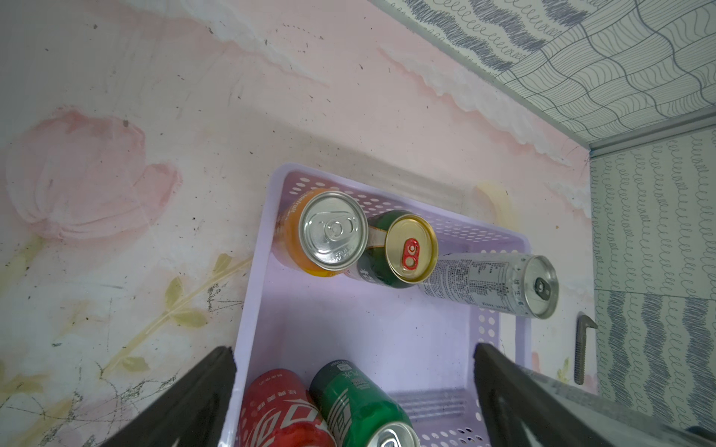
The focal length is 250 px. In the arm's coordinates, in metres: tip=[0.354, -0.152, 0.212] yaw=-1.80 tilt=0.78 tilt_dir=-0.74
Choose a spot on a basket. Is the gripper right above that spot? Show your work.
Basket: pixel (408, 336)
Going straight down, the gripper lands at: (274, 303)
Gap right in the image ≈ 0.177 m
Gap up in the image ≈ -0.049 m
Image right, in the arm's axes = (cos(yaw), sin(yaw)) = (cos(-1.80), sin(-1.80)) = (-0.227, -0.974)
Image up, in the arm's axes = (-sin(yaw), cos(yaw)) = (0.974, -0.227)
Move = gap right × image right + gap up × image up = 0.177 × (-0.227, -0.974) + (-0.049) × (0.974, -0.227) = (-0.088, -0.161) m
Target = tip + move = (0.354, -0.152) + (-0.088, -0.161) = (0.266, -0.313) m
Distance to move = √((-0.088)² + (-0.161)²) = 0.183 m
Lined up (within 0.02 m)? 0.183 ≥ 0.02, so no
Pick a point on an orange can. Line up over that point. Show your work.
Orange can: pixel (322, 227)
Going straight down, the gripper lands at: (274, 303)
Gap right in the image ≈ 0.013 m
Gap up in the image ≈ 0.059 m
Image right, in the arm's axes = (cos(yaw), sin(yaw)) = (cos(-1.80), sin(-1.80)) = (-0.227, -0.974)
Image up, in the arm's axes = (-sin(yaw), cos(yaw)) = (0.974, -0.227)
Move = gap right × image right + gap up × image up = 0.013 × (-0.227, -0.974) + 0.059 × (0.974, -0.227) = (0.055, -0.026) m
Target = tip + move = (0.354, -0.152) + (0.055, -0.026) = (0.409, -0.178) m
Distance to move = √(0.055² + (-0.026)²) = 0.061 m
Already lined up (within 0.02 m)? 0.061 ≥ 0.02, so no
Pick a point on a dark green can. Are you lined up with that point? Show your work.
Dark green can: pixel (396, 263)
Going straight down, the gripper lands at: (274, 303)
Gap right in the image ≈ 0.078 m
Gap up in the image ≈ 0.037 m
Image right, in the arm's axes = (cos(yaw), sin(yaw)) = (cos(-1.80), sin(-1.80)) = (-0.227, -0.974)
Image up, in the arm's axes = (-sin(yaw), cos(yaw)) = (0.974, -0.227)
Move = gap right × image right + gap up × image up = 0.078 × (-0.227, -0.974) + 0.037 × (0.974, -0.227) = (0.018, -0.084) m
Target = tip + move = (0.354, -0.152) + (0.018, -0.084) = (0.372, -0.236) m
Distance to move = √(0.018² + (-0.084)²) = 0.086 m
Lined up (within 0.02 m)? 0.086 ≥ 0.02, so no
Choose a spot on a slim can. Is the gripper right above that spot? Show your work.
Slim can: pixel (511, 283)
Going straight down, the gripper lands at: (274, 303)
Gap right in the image ≈ 0.188 m
Gap up in the image ≈ 0.020 m
Image right, in the arm's axes = (cos(yaw), sin(yaw)) = (cos(-1.80), sin(-1.80)) = (-0.227, -0.974)
Image up, in the arm's axes = (-sin(yaw), cos(yaw)) = (0.974, -0.227)
Move = gap right × image right + gap up × image up = 0.188 × (-0.227, -0.974) + 0.020 × (0.974, -0.227) = (-0.023, -0.188) m
Target = tip + move = (0.354, -0.152) + (-0.023, -0.188) = (0.331, -0.340) m
Distance to move = √((-0.023)² + (-0.188)²) = 0.189 m
Lined up (within 0.02 m)? 0.189 ≥ 0.02, so no
